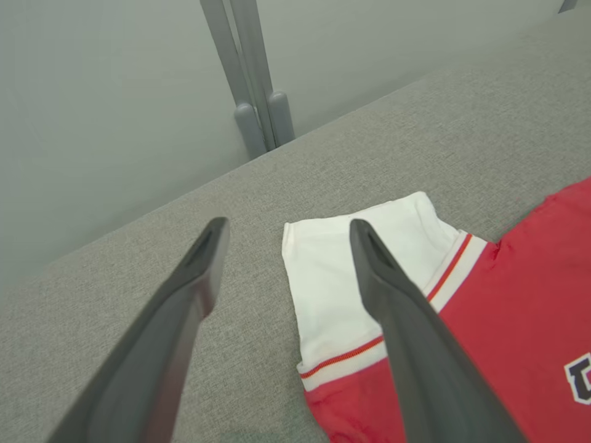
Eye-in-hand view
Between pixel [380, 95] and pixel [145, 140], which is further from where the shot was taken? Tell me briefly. Pixel [380, 95] is the more distant one.
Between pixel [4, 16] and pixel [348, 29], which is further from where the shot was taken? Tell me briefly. Pixel [348, 29] is the more distant one.
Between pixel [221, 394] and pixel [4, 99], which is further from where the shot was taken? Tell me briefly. Pixel [4, 99] is the more distant one.
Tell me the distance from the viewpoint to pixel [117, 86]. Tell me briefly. About 42.9 cm.
